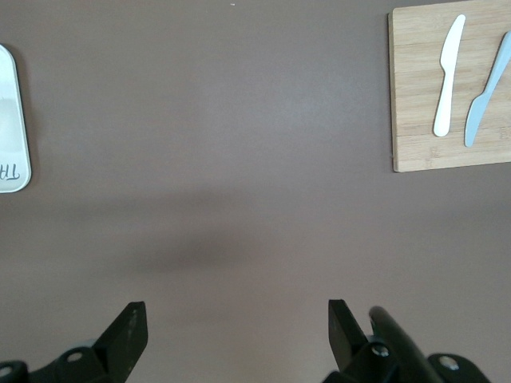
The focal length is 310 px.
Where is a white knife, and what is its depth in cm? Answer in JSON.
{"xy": [451, 45], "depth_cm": 44.5}
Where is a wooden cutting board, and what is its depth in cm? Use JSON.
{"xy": [417, 28], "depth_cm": 44.3}
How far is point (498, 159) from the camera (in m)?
0.473
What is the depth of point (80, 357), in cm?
10.3
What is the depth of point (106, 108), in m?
0.466
